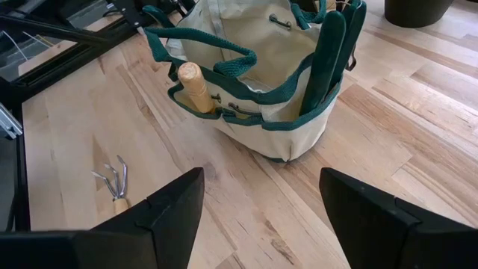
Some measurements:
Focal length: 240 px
<question>From the tips of the fingers, how far forward along the approach axis is the wooden handle, in centimetres? Reply in plain English.</question>
<answer>10.6 cm or so.</answer>
<question>hmm, the wooden handle... left of my hand or right? Reply in plain English.</question>
<answer>I'd say left.</answer>
<question>Per the end effector's camera, does it need to go up or down to point at the wooden handle? Reply in plain English.</question>
<answer>I'd say up.</answer>
